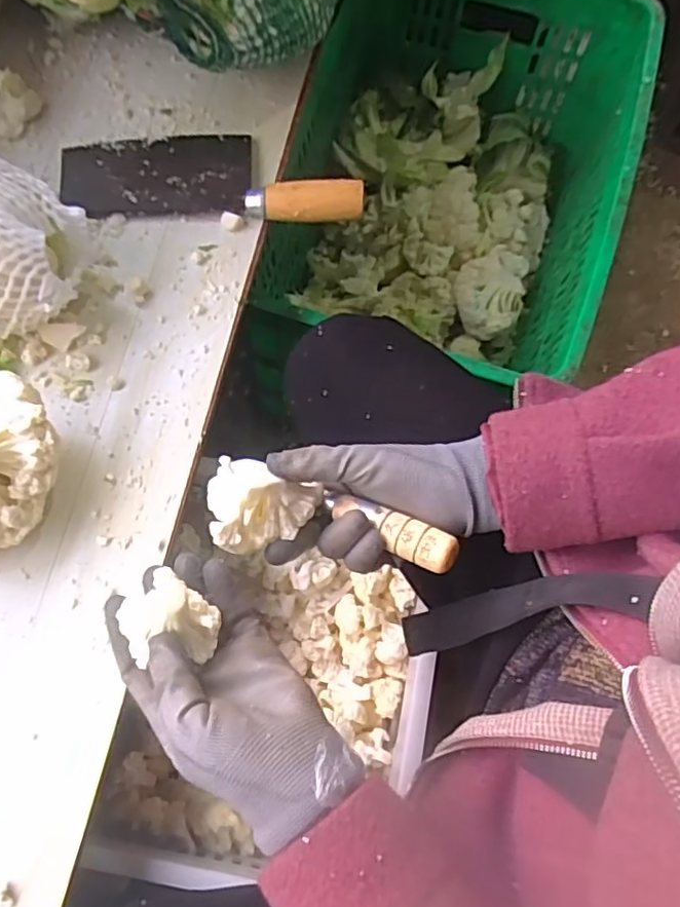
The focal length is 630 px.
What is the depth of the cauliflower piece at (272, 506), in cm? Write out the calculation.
Edge pixels: (205, 500), (323, 500)
Actual size parallel to the image plane ~ 7.6 cm
Size in the image = 323 - 205 = 118 px
Distance = focal length * actual size / size in the image = 630 * 7.6 / 118 = 40.6 cm
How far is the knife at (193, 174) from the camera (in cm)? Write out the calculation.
Edge pixels: (60, 174), (364, 186)
Actual size parallel to the image plane ~ 27.0 cm
Size in the image = sqrt((364 - 60)**2 + (186 - 174)**2) = 304 px
Distance = focal length * actual size / size in the image = 630 * 27.0 / 304 = 56.0 cm
